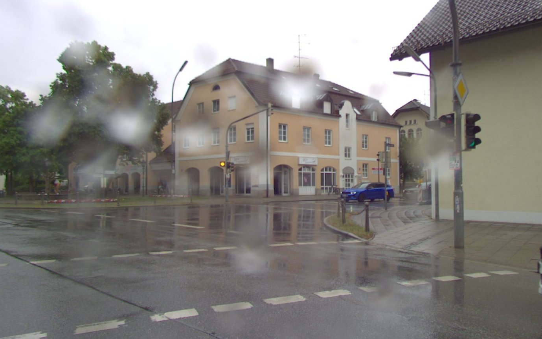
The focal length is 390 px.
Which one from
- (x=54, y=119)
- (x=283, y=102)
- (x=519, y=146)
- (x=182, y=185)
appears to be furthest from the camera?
(x=182, y=185)

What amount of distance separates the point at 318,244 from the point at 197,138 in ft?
52.5

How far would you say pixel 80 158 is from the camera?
1290 inches

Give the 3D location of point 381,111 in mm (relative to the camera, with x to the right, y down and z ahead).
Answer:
(13836, -7068, 48713)

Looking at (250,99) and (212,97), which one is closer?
(250,99)

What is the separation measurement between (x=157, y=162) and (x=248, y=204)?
61.4ft

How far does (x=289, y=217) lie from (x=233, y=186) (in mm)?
5940

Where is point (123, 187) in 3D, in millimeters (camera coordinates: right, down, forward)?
(-19510, 2289, 52819)

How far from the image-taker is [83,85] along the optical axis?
3403 cm

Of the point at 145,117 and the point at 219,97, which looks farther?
the point at 219,97

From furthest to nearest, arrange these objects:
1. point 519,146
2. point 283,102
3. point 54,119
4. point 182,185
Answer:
point 182,185
point 283,102
point 54,119
point 519,146

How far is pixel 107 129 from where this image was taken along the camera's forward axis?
3228cm

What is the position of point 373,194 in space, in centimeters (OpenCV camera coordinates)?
(769, 178, 2900)

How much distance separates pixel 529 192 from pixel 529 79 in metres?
3.48

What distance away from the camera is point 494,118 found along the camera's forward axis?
12784mm

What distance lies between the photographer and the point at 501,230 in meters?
12.6

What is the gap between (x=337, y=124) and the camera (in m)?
40.5

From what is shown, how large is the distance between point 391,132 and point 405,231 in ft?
120

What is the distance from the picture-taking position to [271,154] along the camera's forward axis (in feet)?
115

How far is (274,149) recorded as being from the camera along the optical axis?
115 ft

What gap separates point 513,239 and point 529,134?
10.8 ft

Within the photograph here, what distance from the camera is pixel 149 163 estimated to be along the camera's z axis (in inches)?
1798

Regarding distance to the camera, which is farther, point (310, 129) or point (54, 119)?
point (310, 129)
